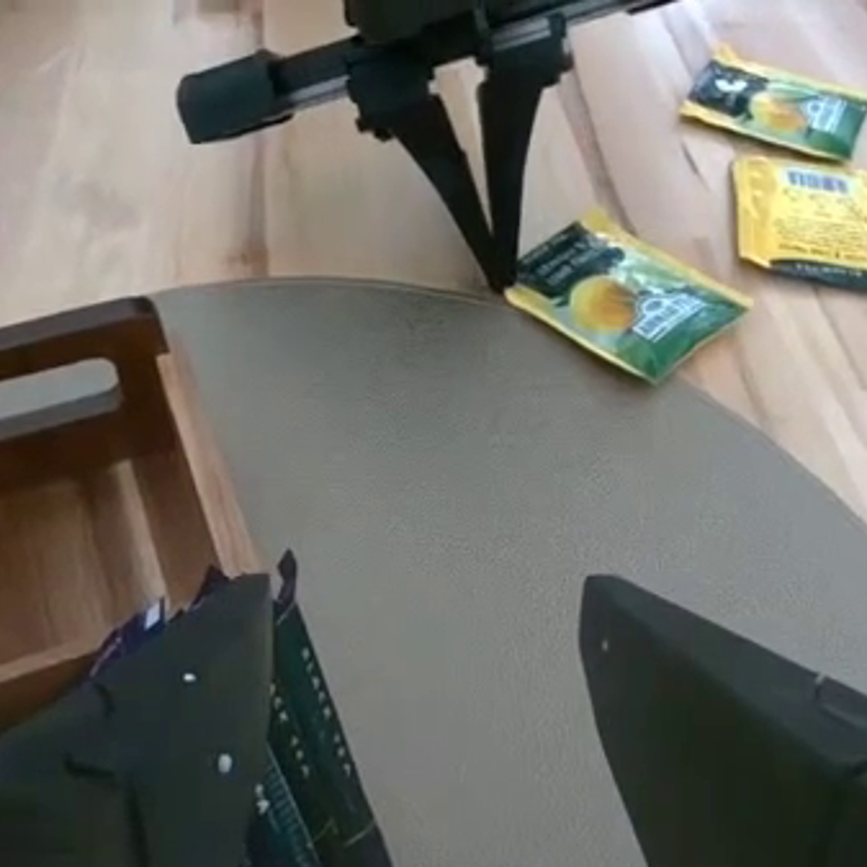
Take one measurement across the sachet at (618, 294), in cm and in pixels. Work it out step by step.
True size ~ 7.1 cm
Endpoints: (538, 247), (702, 344)
Apparent size = sqrt((702 - 538)**2 + (344 - 247)**2) = 191 px
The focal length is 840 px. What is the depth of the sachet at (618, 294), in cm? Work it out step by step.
Depth = focal length * true size / apparent size = 840 * 7.1 / 191 = 31.2 cm
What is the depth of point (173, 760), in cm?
6.4
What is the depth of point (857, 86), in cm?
39.7
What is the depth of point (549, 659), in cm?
22.7
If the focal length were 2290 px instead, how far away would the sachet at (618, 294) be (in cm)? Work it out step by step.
Depth = focal length * true size / apparent size = 2290 * 7.1 / 191 = 85.1 cm
